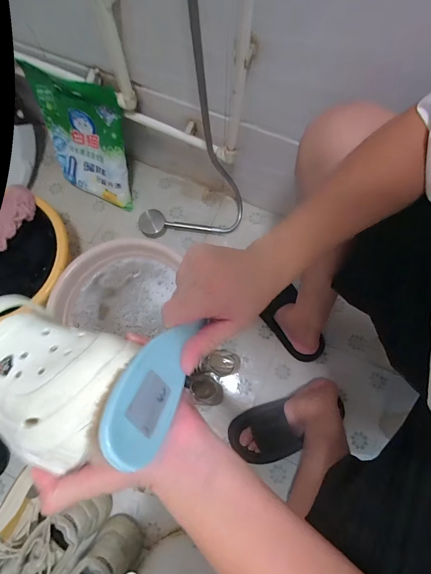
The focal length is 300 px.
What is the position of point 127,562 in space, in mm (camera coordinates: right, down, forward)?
(-176, 552, 593)

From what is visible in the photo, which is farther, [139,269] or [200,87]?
[139,269]

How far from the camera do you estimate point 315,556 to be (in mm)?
211

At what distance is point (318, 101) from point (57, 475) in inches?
24.70

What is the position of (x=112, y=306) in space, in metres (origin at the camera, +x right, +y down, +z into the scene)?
(-0.255, 0.049, 0.734)

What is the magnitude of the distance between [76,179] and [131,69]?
368 mm

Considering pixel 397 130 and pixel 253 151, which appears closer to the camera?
pixel 397 130

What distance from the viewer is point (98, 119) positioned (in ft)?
2.328

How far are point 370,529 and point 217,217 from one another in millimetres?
750

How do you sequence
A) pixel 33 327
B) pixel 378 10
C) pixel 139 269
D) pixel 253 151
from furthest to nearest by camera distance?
pixel 139 269, pixel 253 151, pixel 378 10, pixel 33 327

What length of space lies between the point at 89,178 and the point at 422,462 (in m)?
0.917

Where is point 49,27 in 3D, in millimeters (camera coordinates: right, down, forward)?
(-333, -520, 593)

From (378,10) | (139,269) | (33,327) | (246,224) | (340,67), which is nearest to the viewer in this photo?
(33,327)

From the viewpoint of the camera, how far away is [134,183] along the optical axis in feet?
2.933

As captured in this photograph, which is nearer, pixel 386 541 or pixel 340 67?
pixel 386 541

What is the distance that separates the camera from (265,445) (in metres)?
0.689

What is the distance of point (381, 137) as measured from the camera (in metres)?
0.304

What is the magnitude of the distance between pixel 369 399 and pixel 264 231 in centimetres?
51.6

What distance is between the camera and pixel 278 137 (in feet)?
2.005

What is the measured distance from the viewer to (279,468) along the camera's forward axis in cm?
71.0

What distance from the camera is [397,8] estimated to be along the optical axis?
1.164 feet

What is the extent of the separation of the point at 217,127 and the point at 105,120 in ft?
0.889

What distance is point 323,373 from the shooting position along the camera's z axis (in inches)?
29.73
